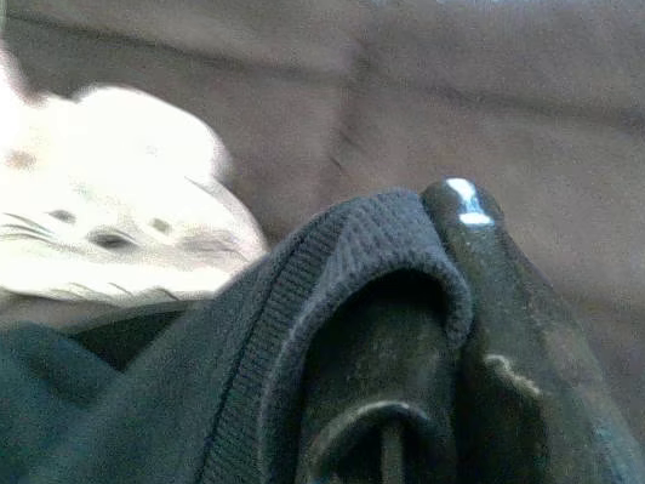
Checking: how far is the spot at pixel x=3, y=126 from my camera right now?
748 mm

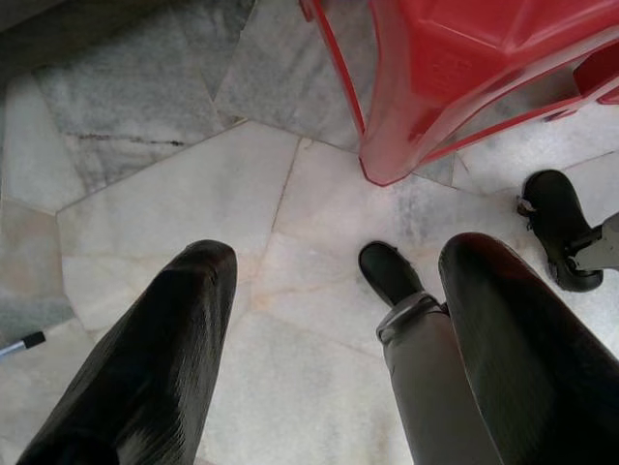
Checking: how far is the spot at pixel x=394, y=230 from my camera right now?
627 mm

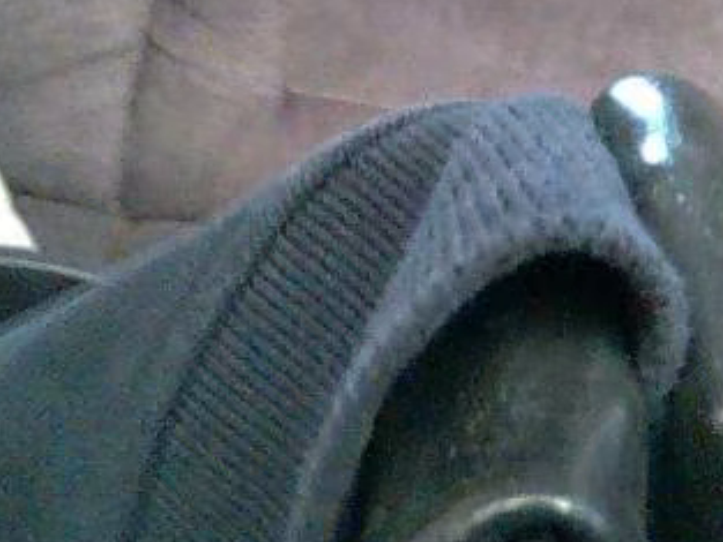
Checking: how far is the spot at pixel x=125, y=17 from my camera right now?
870 mm

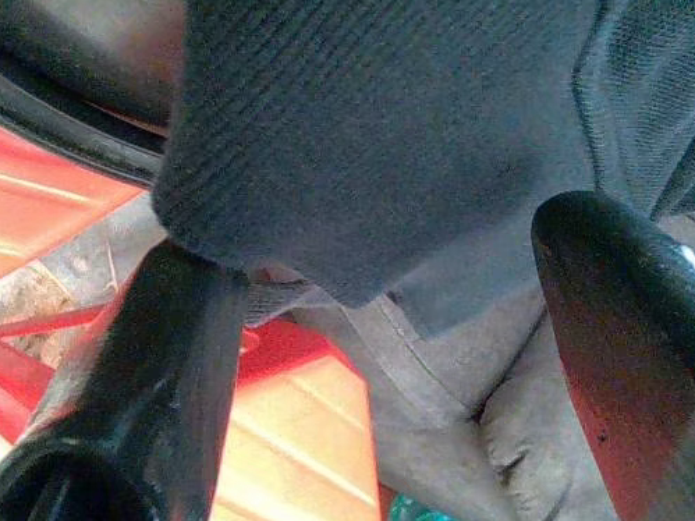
Checking: how far is the spot at pixel x=60, y=231 from my camera right now?
304 mm

